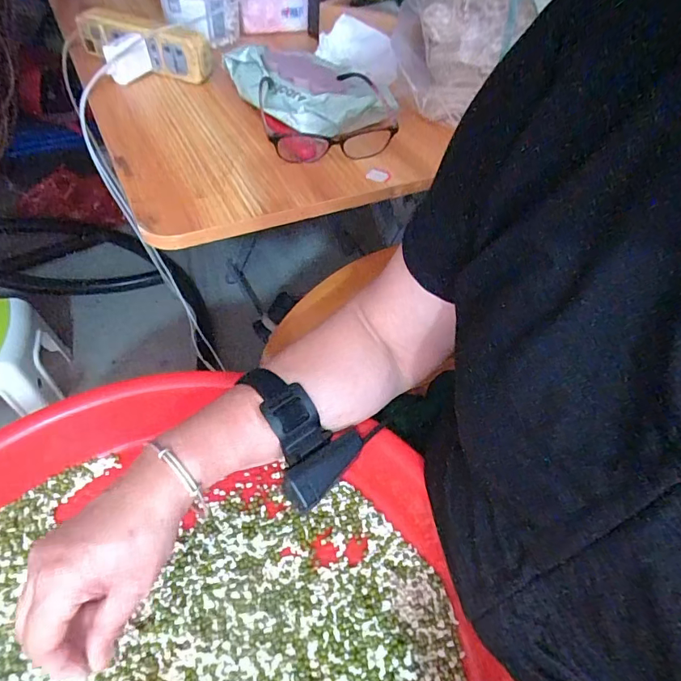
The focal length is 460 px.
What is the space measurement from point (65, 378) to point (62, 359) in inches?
2.22

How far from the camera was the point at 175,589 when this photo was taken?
1.188ft

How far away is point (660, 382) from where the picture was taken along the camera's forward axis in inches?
7.35

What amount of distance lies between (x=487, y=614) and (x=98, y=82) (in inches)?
27.68

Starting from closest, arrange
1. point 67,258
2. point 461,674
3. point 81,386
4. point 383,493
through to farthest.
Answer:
point 461,674 → point 383,493 → point 81,386 → point 67,258

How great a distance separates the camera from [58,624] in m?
0.256

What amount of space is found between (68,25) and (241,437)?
1.143 meters

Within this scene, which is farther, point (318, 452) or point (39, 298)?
point (39, 298)

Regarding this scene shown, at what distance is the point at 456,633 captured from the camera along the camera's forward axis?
359mm

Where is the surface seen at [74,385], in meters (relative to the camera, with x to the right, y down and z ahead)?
(-0.631, 0.106, 1.074)

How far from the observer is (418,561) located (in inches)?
15.25

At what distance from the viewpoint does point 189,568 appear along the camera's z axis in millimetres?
371

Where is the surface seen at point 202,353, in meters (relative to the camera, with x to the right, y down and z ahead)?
(-0.318, 0.029, 1.054)

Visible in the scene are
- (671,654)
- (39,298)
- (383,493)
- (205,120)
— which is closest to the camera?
(671,654)

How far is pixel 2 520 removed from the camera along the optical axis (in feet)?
1.341

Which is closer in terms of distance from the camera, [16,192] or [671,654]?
[671,654]

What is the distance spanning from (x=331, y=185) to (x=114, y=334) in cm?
94.8

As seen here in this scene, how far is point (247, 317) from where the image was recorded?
1358 mm

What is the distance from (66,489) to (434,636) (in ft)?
1.145

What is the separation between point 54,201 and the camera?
1417mm

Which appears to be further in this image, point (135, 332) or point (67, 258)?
point (67, 258)

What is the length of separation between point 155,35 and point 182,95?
0.073 metres

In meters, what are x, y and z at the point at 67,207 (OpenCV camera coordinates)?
(-0.868, -0.422, 1.442)
